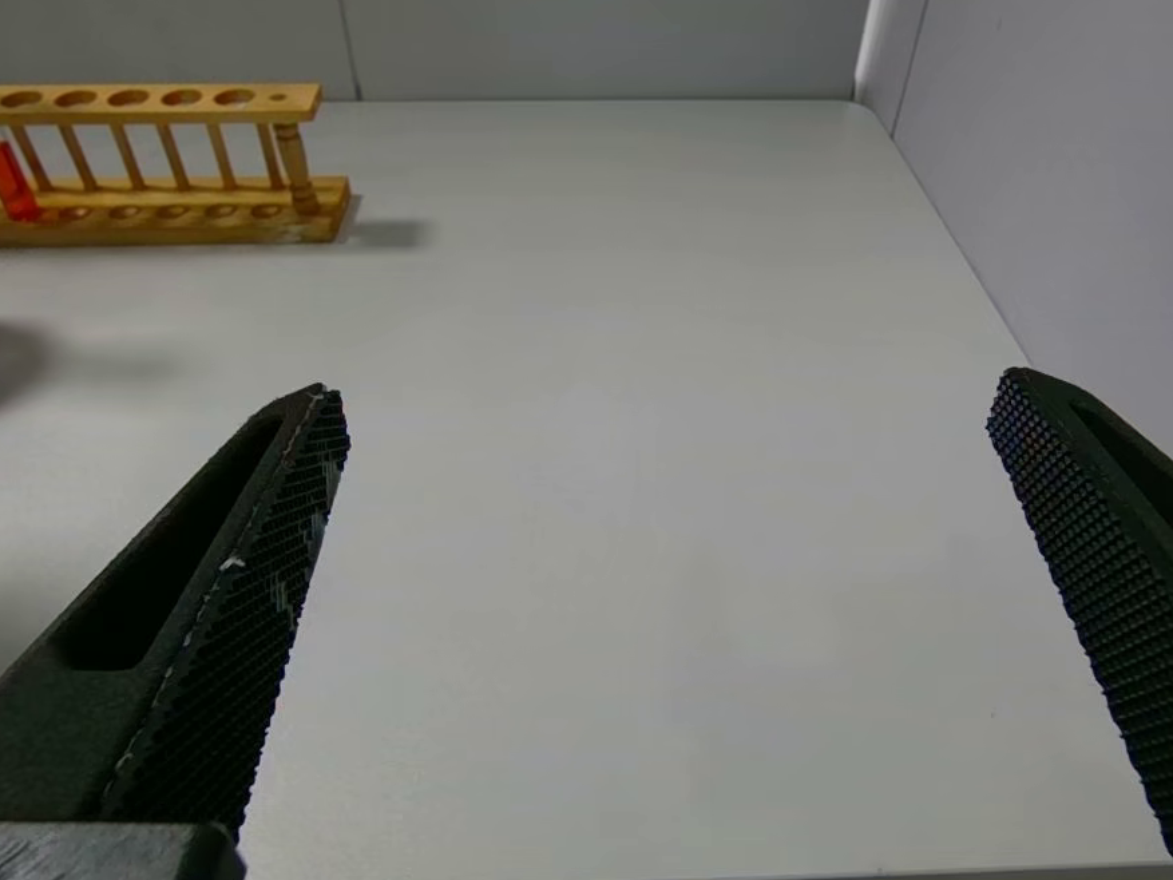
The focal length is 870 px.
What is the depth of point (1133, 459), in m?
0.11
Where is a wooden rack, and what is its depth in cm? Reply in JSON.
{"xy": [282, 206], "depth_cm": 58.1}
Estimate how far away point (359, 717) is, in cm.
30.9
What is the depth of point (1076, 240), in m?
0.47
